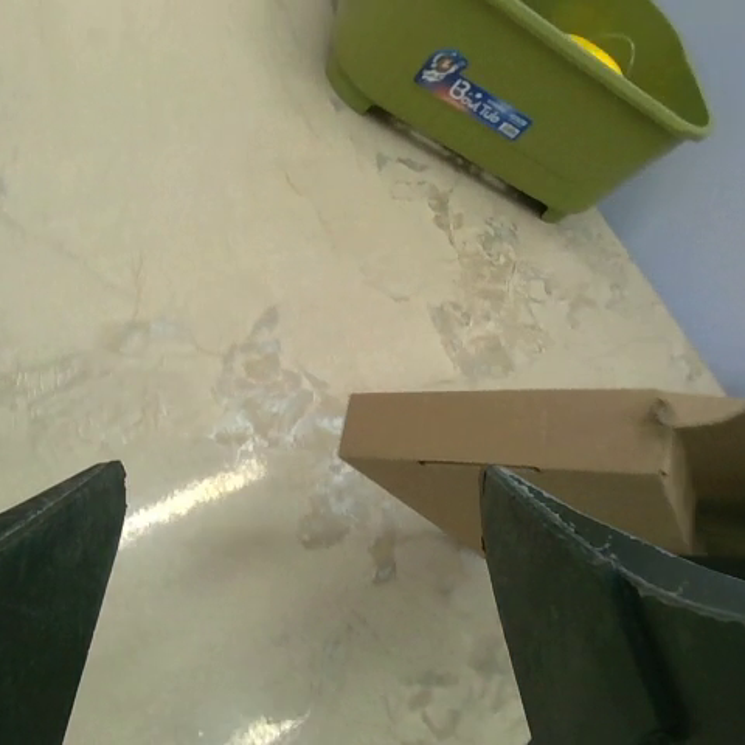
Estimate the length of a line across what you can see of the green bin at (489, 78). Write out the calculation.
Real span ≈ 35.6 cm
Edge pixels: (357, 110), (708, 110)
Span in the image = 708 - 357 = 351 px
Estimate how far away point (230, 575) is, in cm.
34.1
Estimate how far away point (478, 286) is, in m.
0.571
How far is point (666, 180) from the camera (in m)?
0.741
